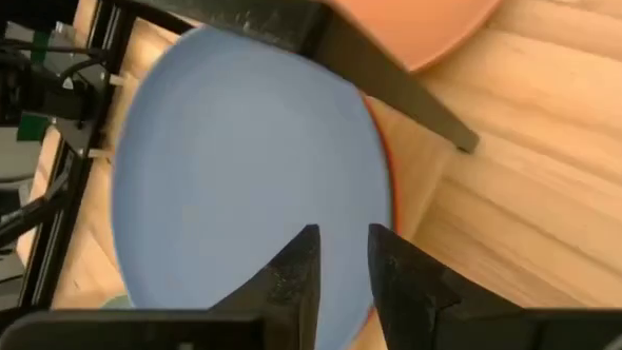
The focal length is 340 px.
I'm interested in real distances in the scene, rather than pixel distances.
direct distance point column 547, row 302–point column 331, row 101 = 6.3 in
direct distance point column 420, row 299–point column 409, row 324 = 0.4 in
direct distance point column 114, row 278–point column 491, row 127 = 18.6 in
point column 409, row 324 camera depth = 2.8 in
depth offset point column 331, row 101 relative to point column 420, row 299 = 4.0 in
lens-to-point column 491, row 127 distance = 8.1 in
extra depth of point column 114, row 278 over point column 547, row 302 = 10.5 in
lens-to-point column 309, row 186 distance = 7.2 in
